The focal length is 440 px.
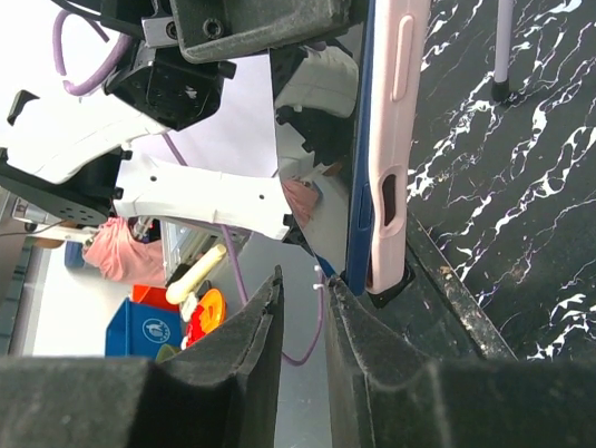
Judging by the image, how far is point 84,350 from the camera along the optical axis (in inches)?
95.51

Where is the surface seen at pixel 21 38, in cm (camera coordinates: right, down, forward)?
(-37.6, -25.2, 59.8)

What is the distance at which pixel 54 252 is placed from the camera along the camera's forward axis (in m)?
2.757

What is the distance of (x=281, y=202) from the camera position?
507mm

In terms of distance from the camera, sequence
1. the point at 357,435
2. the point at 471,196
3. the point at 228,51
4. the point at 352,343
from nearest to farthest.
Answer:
the point at 357,435, the point at 352,343, the point at 228,51, the point at 471,196

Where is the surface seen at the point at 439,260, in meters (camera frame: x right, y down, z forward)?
(0.167, 0.043, 0.509)

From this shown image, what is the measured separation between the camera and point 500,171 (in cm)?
47.4

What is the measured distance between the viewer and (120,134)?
0.352 metres

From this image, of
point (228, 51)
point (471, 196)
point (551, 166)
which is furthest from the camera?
point (471, 196)

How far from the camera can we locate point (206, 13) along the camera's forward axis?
13.9 cm

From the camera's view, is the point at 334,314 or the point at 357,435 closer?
the point at 357,435

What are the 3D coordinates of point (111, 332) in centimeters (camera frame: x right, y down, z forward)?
(-105.4, 61.6, 248.7)

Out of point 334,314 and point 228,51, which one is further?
point 228,51

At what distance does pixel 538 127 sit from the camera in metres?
0.452

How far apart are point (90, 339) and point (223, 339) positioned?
274.1 centimetres

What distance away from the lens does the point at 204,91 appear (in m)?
0.272

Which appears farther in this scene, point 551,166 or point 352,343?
point 551,166

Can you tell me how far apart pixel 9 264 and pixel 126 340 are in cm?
145.2

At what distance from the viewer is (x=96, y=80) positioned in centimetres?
30.7

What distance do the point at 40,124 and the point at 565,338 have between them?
1.631 feet

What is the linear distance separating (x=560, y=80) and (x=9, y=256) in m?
1.013

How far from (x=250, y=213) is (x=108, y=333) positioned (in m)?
2.362

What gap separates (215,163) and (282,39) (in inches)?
28.98
